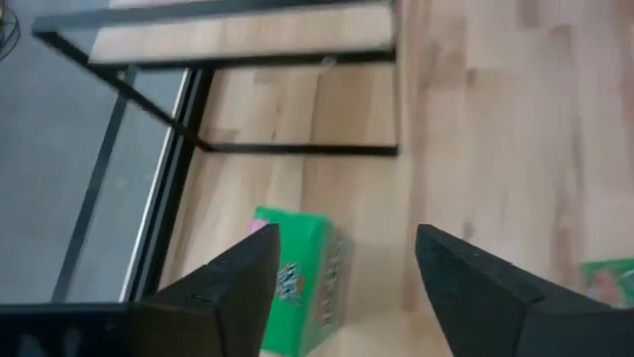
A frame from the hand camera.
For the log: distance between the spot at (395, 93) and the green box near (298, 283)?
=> roughly 21.9 centimetres
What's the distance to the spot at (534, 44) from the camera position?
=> roughly 29.2 centimetres
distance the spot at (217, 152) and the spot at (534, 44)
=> roughly 32.5 centimetres
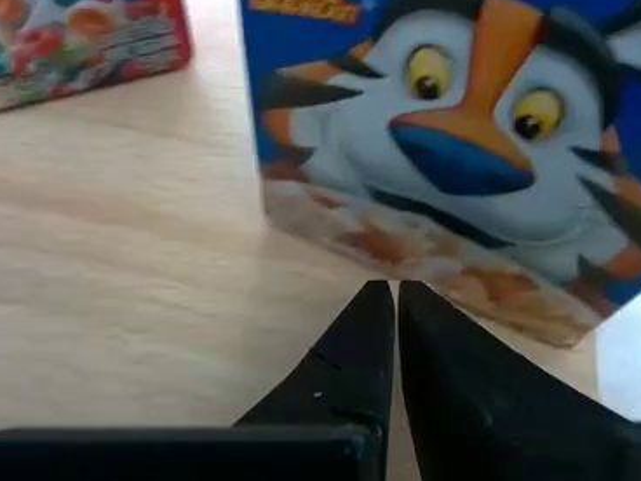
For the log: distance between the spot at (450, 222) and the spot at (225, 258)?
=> roughly 5.1 centimetres
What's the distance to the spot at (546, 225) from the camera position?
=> roughly 8.5 centimetres
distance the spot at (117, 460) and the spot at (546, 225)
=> roughly 7.0 centimetres
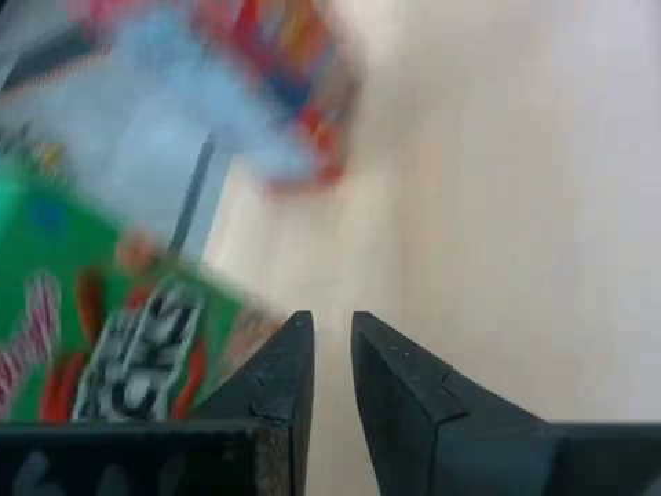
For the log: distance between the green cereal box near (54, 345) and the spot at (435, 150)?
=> roughly 16.0 centimetres
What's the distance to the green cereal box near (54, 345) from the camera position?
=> roughly 9.3 centimetres
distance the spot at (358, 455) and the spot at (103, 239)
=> roughly 11.1 centimetres
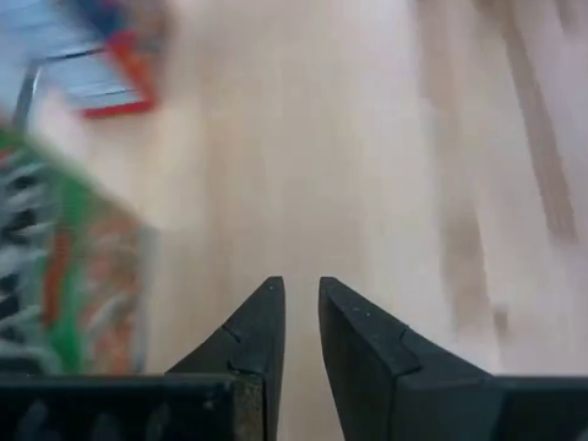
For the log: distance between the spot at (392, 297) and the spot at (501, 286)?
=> roughly 7.2 centimetres
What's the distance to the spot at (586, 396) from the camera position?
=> roughly 3.7 centimetres
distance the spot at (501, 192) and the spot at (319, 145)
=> roughly 14.2 centimetres
